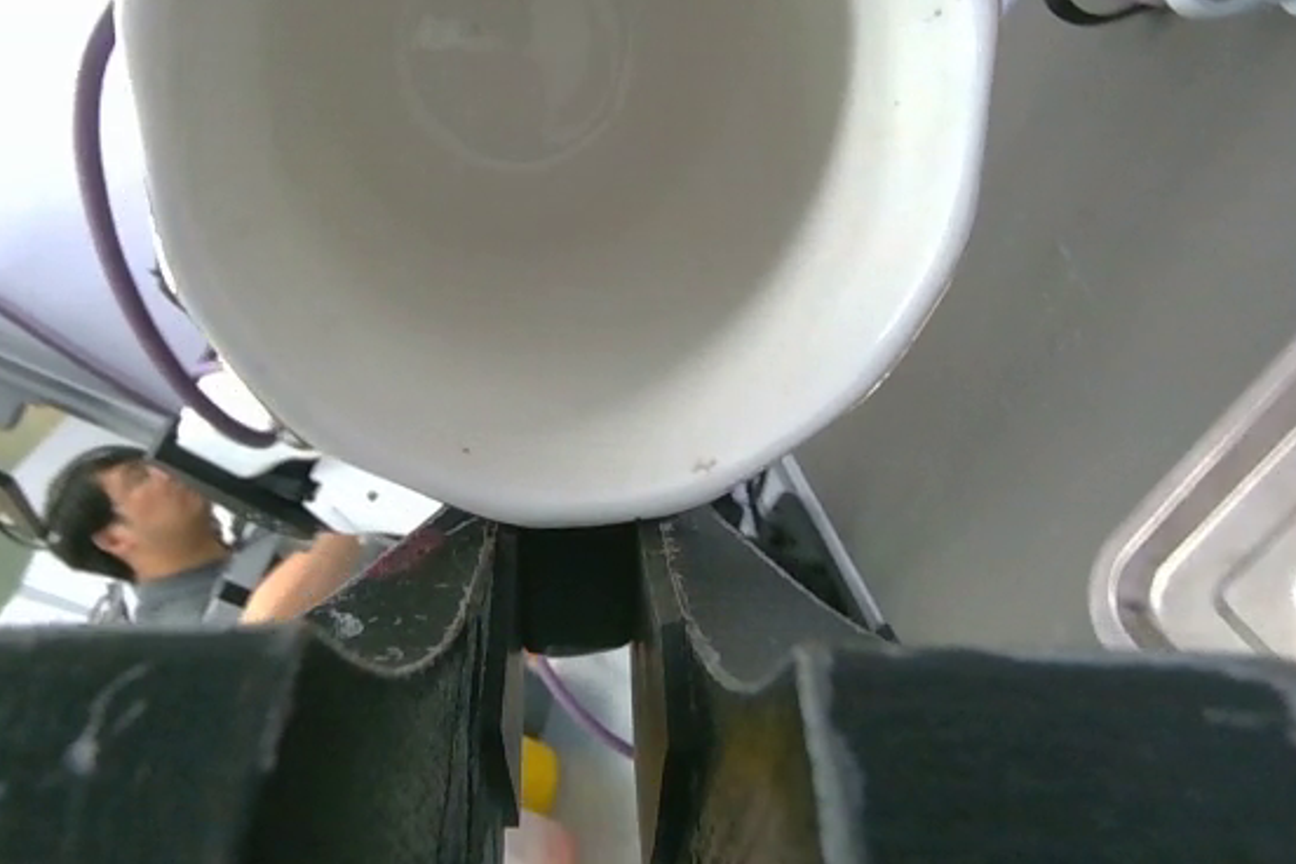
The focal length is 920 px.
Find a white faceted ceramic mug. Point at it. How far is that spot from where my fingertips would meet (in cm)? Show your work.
Where the fingertips would meet: pixel (589, 447), depth ≈ 14.9 cm
White faceted ceramic mug: pixel (557, 73), depth ≈ 14.0 cm
Ahead = object depth − fingertip depth = 14.0 − 14.9 = -0.9 cm
Right of the fingertips ≈ -0.5 cm
Down from the fingertips ≈ -5.8 cm
Total distance = √(ahead² + right² + down²) = √((-0.9)² + (-0.5)² + (-5.8)²) = 5.9 cm
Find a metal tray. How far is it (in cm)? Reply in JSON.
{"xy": [1240, 555], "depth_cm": 35.0}
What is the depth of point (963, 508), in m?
0.499
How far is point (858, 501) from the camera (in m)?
0.587
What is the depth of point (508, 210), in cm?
14.0
